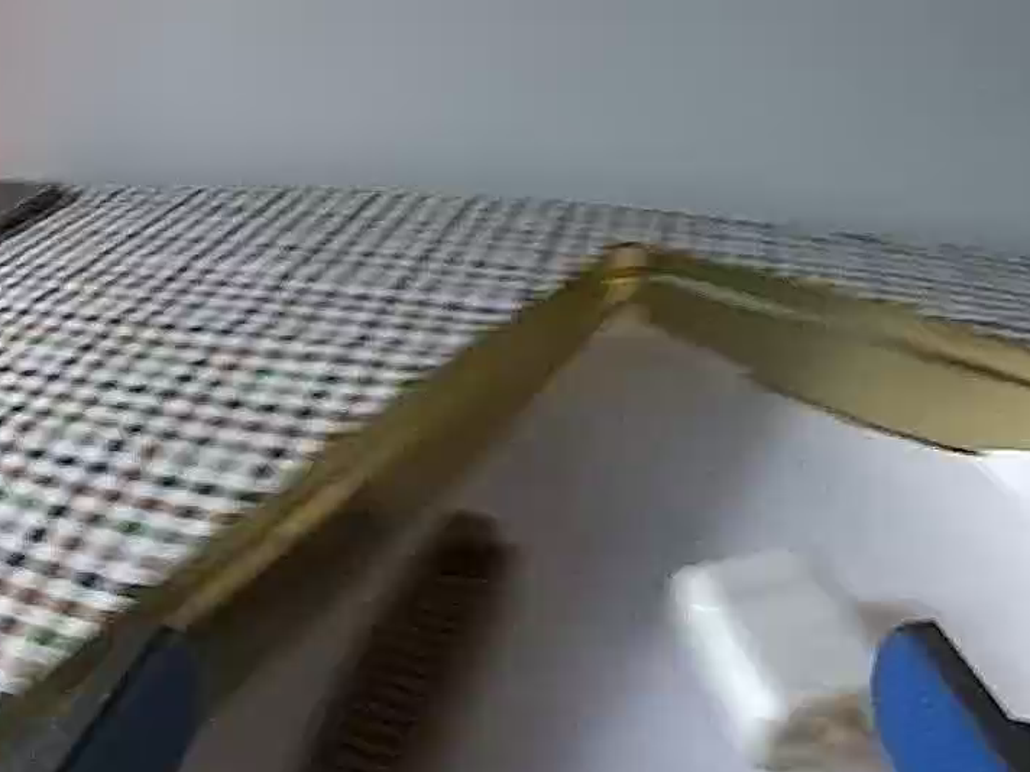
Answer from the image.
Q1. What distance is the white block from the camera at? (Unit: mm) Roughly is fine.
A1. Roughly 171 millimetres.

